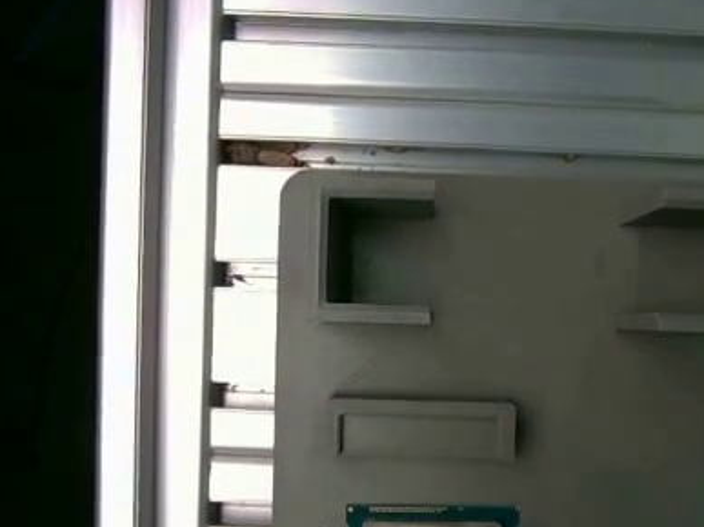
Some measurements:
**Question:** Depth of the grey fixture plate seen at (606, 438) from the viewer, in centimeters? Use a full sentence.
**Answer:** The camera sees the grey fixture plate seen at (606, 438) at a depth of 22.2 cm.

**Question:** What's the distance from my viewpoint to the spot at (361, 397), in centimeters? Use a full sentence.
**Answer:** In this image, the depth of the spot at (361, 397) is roughly 22.8 cm.

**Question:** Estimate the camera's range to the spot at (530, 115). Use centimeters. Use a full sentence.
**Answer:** Seen from the camera, the spot at (530, 115) lies at a depth of 23.9 cm.

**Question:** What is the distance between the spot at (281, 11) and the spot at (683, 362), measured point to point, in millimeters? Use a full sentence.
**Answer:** In the real scene, the spot at (281, 11) and the spot at (683, 362) are separated by 173 mm, point to point.

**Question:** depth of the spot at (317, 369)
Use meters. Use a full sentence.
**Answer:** From the viewpoint of this photo, the spot at (317, 369) is 0.230 m away.

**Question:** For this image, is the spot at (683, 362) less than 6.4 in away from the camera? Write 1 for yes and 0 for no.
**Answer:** 0

